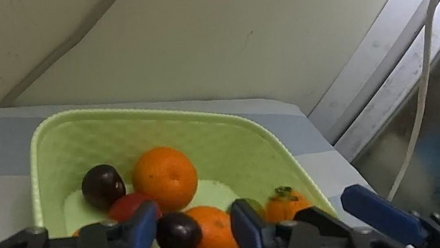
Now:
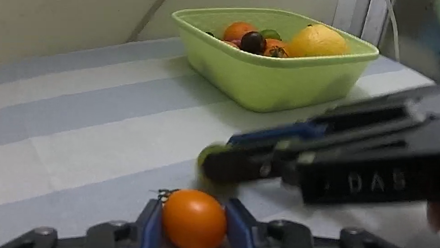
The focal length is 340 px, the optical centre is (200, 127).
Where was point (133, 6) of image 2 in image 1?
[13, 53]
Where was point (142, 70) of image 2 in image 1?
out of view
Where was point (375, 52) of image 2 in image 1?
out of view
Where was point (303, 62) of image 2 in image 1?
out of view
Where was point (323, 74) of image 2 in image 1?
out of view
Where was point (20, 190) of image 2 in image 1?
out of view
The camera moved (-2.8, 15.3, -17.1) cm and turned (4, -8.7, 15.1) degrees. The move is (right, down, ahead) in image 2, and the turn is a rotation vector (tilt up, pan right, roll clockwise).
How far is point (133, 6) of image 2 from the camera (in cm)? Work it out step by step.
Match in image 1: (13, 53)
Lens distortion: too large to triangulate
Estimated depth ≈ 42.0 cm
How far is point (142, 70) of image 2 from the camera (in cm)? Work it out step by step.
Match in image 1: out of view, so can't triangulate
Estimated depth ≈ 35.3 cm
